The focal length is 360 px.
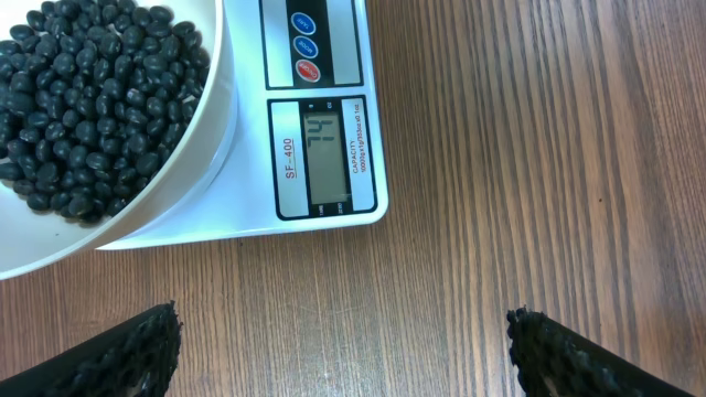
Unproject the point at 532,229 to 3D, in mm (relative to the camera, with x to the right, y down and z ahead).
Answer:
(111, 19, 222)

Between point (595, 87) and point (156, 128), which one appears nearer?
point (156, 128)

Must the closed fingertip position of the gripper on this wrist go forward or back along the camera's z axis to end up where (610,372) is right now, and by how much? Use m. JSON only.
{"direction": "back", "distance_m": 0.031}

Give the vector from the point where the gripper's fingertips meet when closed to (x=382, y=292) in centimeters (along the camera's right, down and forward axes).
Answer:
(1.7, 2.2, 12.0)

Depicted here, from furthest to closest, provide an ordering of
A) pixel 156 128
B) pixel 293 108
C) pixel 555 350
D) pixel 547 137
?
pixel 547 137 > pixel 293 108 > pixel 156 128 > pixel 555 350

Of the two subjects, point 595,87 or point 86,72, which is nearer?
point 86,72

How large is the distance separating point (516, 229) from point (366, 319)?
4.24 inches

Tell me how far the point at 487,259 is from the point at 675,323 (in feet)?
0.41

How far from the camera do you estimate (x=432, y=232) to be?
0.22 meters

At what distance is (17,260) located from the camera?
0.13m

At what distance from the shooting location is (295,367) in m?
0.21

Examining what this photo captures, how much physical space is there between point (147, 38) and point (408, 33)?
15.0cm

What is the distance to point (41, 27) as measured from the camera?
17.5 cm

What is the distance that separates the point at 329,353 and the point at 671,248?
0.23 m

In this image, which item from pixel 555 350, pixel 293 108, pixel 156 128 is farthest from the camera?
pixel 293 108

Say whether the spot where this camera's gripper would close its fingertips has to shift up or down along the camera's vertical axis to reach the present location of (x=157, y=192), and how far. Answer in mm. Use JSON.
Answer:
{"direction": "up", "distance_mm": 36}

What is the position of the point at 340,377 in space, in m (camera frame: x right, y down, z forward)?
(-0.008, 0.105, 0.210)

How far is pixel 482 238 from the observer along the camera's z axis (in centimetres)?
22.1

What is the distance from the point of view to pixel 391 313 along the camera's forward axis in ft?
0.70

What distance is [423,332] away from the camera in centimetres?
21.4

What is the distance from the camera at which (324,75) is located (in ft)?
0.68

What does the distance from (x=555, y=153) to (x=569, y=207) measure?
3.5cm

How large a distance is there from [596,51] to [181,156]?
260 millimetres

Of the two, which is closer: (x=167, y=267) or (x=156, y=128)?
(x=156, y=128)

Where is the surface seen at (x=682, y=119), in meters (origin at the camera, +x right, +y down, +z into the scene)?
(0.215, -0.053, 0.232)

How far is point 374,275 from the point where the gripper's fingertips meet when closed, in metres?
0.12

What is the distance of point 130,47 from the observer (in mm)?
172
